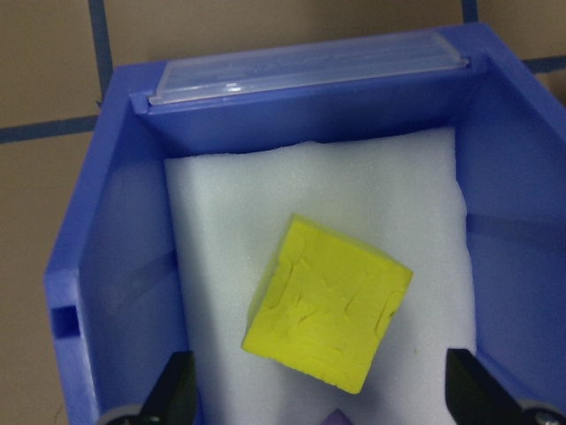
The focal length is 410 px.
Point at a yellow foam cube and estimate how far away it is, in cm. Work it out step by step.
Location: (327, 314)
Edges: (268, 281), (386, 330)
Span in pixels = sqrt((386 - 268)^2 + (330 - 281)^2) = 128 px
Real span: about 5.7 cm
Depth = focal length * real span / span in pixels = 410 * 5.7 / 128 = 18.3 cm
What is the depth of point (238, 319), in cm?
24.3
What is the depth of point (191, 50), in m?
0.261
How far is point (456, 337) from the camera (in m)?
0.246
